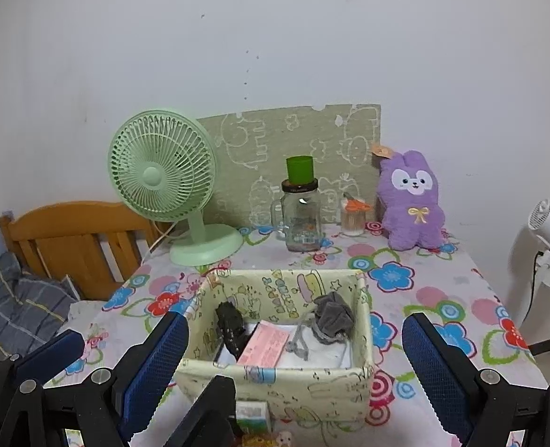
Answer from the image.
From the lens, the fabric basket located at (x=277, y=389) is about 22.8 cm away.
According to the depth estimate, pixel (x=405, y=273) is 47.2 cm from the camera.
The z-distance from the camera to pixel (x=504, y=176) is 58.2 cm.
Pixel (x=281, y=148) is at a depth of 65.9 cm.
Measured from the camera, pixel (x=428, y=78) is 53.3 cm away.
